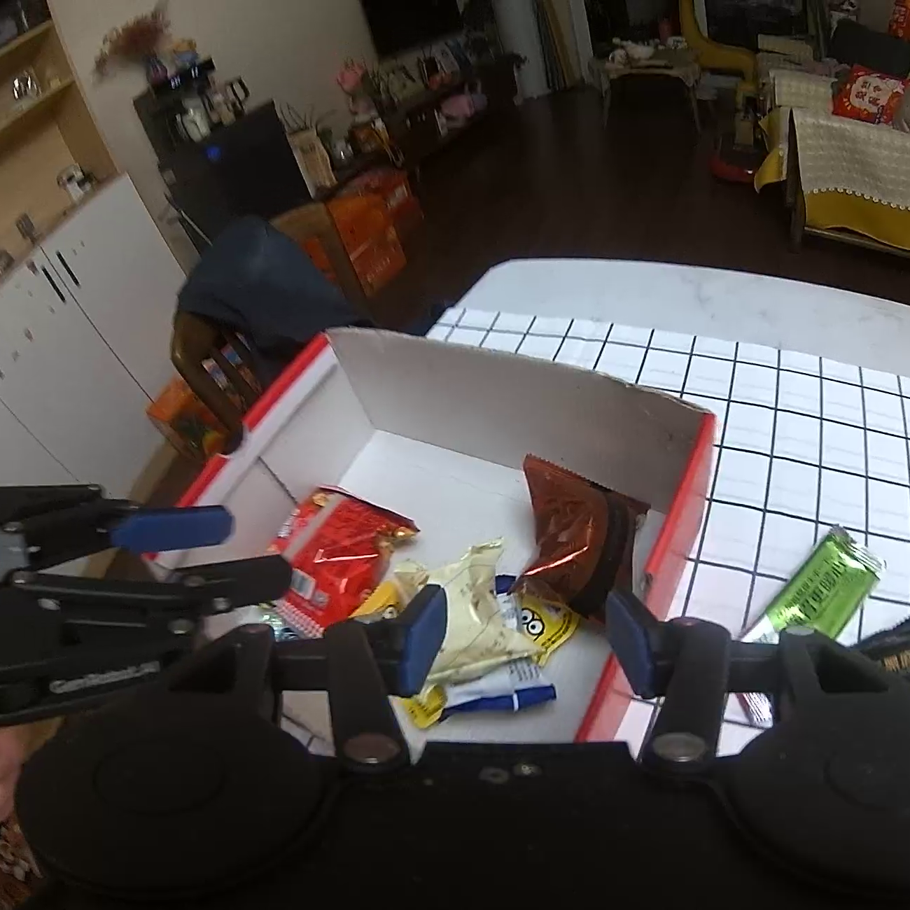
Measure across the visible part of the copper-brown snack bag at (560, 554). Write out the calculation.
Physical size: about 6.8 cm
Edges: (542, 595), (593, 482)
Size in the image = sqrt((593 - 542)^2 + (595 - 482)^2) = 124 px
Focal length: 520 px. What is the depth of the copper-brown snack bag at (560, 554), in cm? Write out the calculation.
Distance = focal length * physical size / size in the image = 520 * 6.8 / 124 = 28.5 cm
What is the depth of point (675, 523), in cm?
21.3
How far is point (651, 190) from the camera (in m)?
2.087
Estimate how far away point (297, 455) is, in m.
0.358
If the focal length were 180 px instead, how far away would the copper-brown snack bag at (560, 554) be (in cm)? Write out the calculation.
Distance = focal length * physical size / size in the image = 180 * 6.8 / 124 = 9.9 cm
